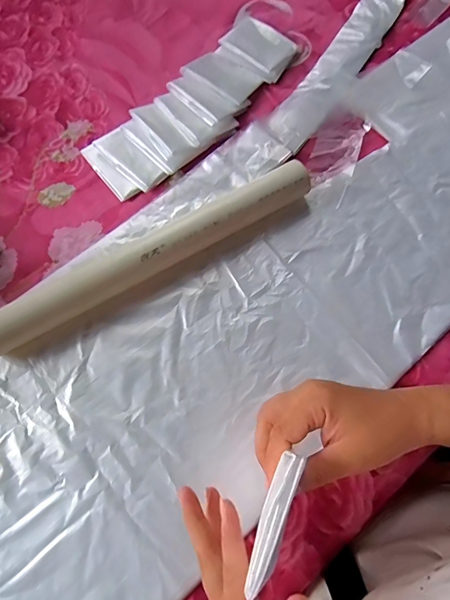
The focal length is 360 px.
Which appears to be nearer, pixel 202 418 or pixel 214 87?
pixel 202 418

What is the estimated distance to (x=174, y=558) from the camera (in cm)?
30.2

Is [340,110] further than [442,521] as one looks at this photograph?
Yes

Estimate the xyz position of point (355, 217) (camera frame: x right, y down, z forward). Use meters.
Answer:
(0.142, -0.089, 0.395)

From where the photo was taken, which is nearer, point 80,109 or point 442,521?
point 442,521

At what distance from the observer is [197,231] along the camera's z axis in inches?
13.98

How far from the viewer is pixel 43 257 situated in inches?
15.23

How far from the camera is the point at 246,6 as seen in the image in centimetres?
49.5

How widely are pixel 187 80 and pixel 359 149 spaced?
0.219 meters

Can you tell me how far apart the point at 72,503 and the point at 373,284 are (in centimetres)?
34.6

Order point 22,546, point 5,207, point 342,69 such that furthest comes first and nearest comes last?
point 342,69 > point 5,207 > point 22,546

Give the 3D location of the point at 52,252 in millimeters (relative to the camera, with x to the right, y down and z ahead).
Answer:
(-184, -51, 389)

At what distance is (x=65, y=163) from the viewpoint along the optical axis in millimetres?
423

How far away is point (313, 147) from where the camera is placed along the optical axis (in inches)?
16.69

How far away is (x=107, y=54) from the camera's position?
0.470 metres

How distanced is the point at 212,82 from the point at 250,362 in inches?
13.26

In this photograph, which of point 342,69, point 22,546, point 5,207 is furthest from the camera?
point 342,69

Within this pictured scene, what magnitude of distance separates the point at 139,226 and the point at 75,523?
285 mm

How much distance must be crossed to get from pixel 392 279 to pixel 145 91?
37.0 centimetres

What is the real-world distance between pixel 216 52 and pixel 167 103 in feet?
0.332

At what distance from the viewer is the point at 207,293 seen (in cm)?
37.2

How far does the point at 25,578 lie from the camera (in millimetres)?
297

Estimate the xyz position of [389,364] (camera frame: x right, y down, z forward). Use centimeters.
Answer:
(15.5, 6.0, 34.3)
